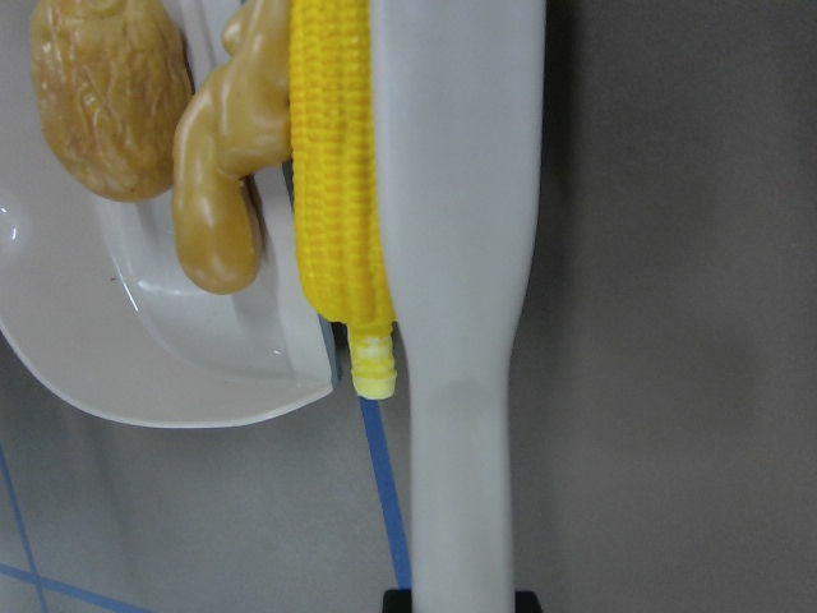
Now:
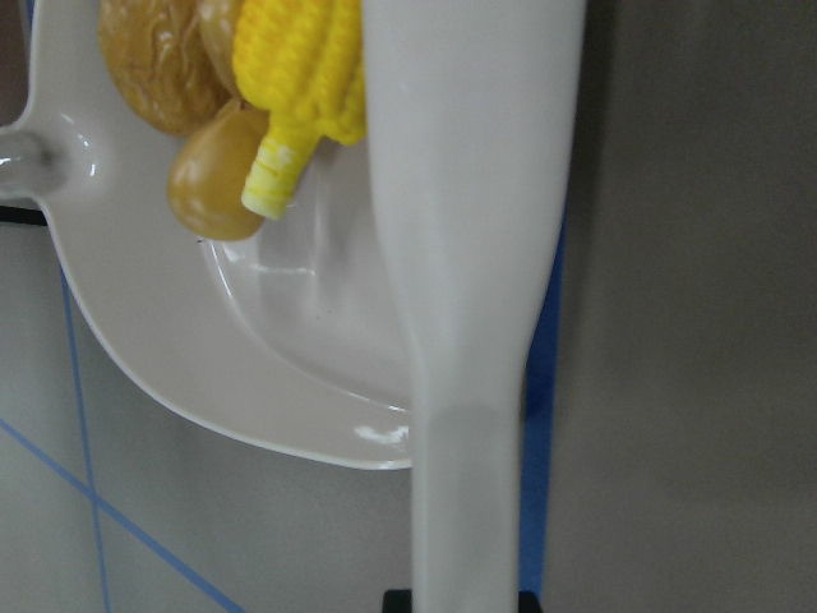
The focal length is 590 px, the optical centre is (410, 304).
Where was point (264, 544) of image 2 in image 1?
[191, 545]
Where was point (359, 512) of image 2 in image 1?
[256, 474]
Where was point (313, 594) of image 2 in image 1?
[238, 572]
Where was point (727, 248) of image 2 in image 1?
hidden
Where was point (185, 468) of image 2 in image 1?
[112, 505]
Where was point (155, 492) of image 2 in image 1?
[91, 544]
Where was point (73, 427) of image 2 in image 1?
[7, 515]
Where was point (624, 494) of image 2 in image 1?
hidden
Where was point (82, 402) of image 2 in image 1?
[11, 486]
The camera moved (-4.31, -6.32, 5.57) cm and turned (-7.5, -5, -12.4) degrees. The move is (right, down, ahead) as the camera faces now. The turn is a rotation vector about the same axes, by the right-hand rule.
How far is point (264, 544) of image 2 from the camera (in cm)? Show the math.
Same point in image 1: (191, 545)
Lens distortion: small
Without the rotation = (191, 545) rotated by (7.5, 5, 12.4) degrees = (219, 411)
Disparity in y = 411 - 544 = -133 px
Pixels from centre = 411 - 304 = 107 px
Depth = (focal length * move down - pixels from centre * move ahead) / disparity = (590 * (-6.32) - 107 * 5.57) / (-133) = (-3728.8 - 595.99) / (-133) = -4324.79 / (-133) = 32.5 cm
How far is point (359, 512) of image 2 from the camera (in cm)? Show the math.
Same point in image 1: (256, 474)
Lens distortion: small
Without the rotation = (256, 474) rotated by (7.5, 5, 12.4) degrees = (290, 361)
Disparity in y = 361 - 512 = -151 px
Pixels from centre = 361 - 304 = 57 px
Depth = (focal length * move down - pixels from centre * move ahead) / disparity = (590 * (-6.32) - 57 * 5.57) / (-151) = (-3728.8 - 317.49) / (-151) = -4046.29 / (-151) = 26.8 cm
